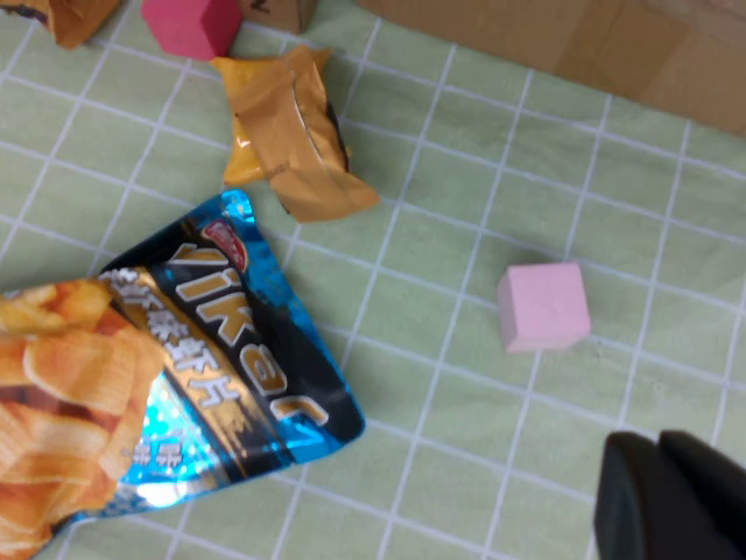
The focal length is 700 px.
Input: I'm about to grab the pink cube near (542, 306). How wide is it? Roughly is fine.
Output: about 5 cm
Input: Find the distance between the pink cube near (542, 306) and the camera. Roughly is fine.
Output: about 35 cm
